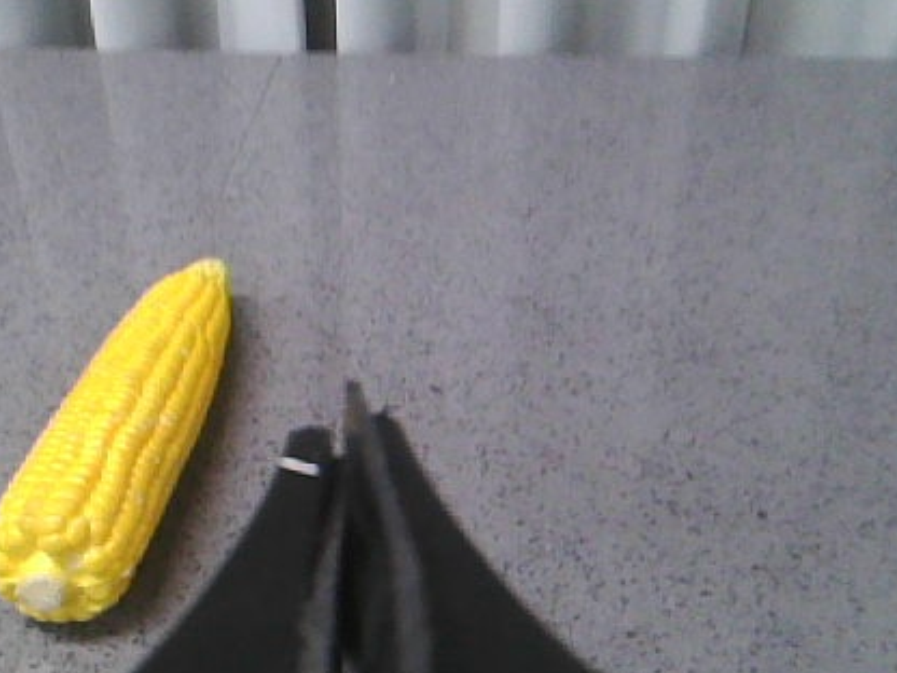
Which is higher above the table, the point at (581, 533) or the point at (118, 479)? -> the point at (118, 479)
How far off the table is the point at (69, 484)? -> 0.049 m
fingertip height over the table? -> 0.197 m
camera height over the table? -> 0.283 m
